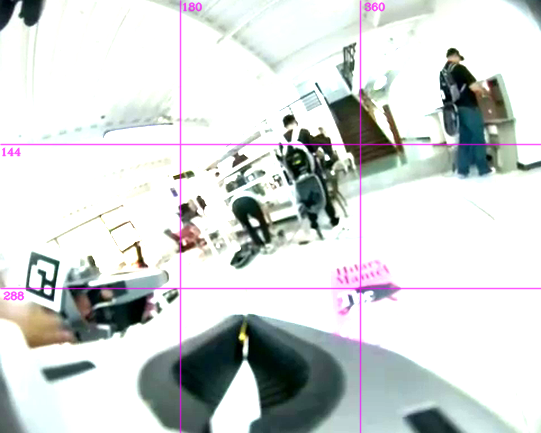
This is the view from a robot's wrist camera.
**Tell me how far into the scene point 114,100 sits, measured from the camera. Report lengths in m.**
1.45

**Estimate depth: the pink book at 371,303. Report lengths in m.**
0.31

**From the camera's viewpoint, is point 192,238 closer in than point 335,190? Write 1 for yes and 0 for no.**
0

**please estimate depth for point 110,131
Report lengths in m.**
1.57

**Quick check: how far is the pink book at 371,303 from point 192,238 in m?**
3.61

